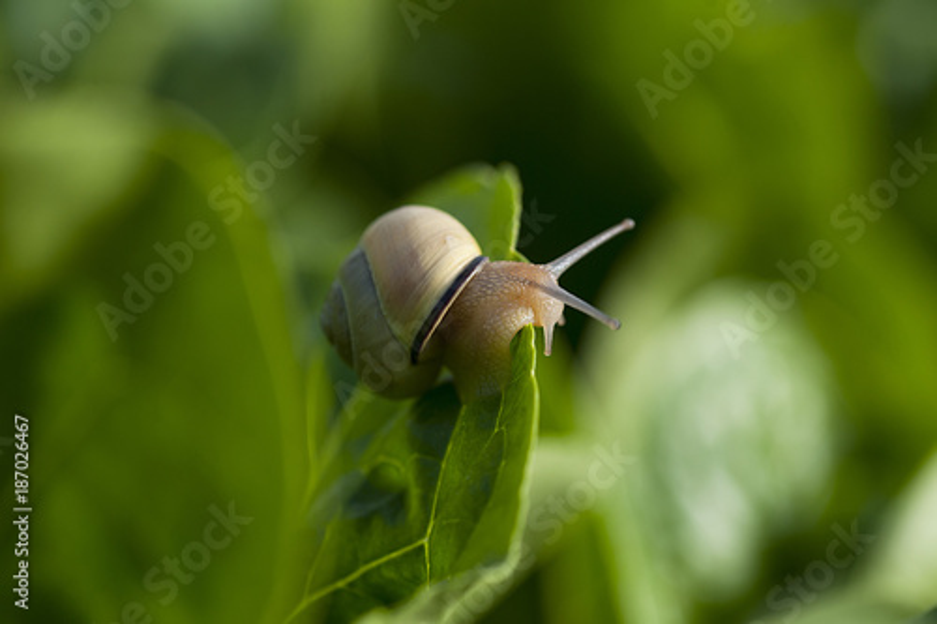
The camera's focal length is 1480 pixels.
How far back from the lens is the green leaf seen at column 426, row 465? Roughly is fine.
Answer: That's 15 centimeters.
